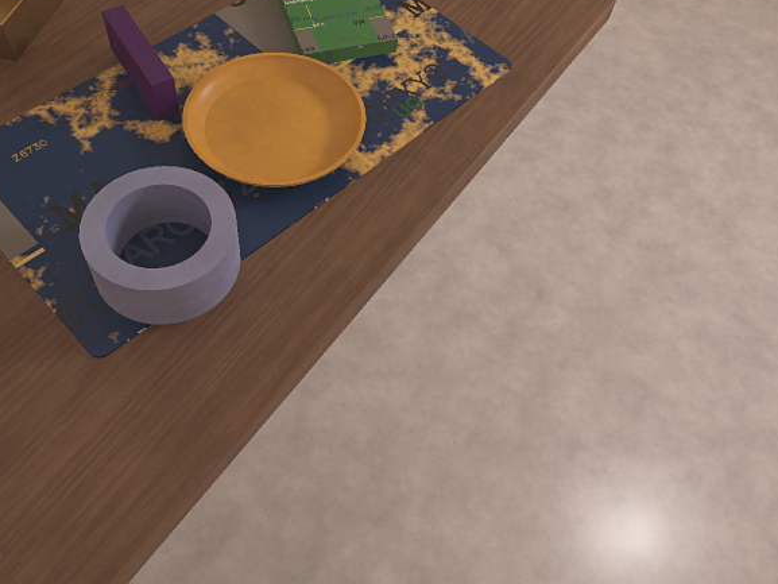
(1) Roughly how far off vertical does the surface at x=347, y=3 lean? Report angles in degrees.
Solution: 90 degrees
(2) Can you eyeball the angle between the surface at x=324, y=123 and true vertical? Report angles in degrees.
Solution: 90 degrees
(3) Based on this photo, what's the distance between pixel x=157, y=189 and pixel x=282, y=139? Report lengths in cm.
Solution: 13.2 cm
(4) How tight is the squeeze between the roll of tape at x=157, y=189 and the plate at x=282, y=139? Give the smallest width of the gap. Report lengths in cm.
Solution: 2.7 cm
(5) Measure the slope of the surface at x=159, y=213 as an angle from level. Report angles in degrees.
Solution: 90 degrees
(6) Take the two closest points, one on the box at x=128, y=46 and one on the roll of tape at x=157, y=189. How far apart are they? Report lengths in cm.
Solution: 9.4 cm
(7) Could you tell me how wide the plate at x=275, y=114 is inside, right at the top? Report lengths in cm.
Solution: 15.0 cm
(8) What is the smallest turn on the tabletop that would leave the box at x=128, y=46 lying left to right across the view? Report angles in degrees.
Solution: 56 degrees
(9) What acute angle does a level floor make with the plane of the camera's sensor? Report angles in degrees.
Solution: 32 degrees
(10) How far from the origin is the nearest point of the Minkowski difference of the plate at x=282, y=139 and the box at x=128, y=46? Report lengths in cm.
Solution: 0.8 cm
